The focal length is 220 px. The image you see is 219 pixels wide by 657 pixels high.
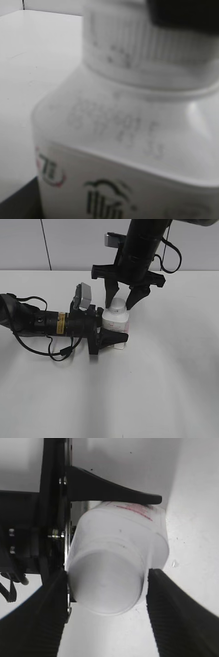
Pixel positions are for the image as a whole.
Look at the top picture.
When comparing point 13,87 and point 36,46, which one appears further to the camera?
point 36,46

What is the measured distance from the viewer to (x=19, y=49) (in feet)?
1.265

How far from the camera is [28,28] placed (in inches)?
18.78

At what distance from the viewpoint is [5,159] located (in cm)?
19.3

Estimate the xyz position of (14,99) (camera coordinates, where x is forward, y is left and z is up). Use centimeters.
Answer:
(26.4, 10.8, 1.1)

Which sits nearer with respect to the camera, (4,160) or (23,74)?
(4,160)

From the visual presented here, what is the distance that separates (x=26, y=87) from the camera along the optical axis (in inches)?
11.25

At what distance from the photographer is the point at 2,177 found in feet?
0.584

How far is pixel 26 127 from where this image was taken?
22.6 cm

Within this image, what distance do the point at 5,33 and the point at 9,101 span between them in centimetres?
24.5

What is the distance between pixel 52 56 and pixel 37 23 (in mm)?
197

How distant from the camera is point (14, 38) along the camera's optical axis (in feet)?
1.399

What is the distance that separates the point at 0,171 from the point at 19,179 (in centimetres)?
1.9

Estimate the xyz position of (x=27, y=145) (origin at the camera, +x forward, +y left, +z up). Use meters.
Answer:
(0.206, 0.072, -0.032)

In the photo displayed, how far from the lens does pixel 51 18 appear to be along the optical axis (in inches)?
21.80

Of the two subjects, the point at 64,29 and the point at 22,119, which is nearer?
the point at 22,119

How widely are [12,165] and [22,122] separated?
0.055 meters
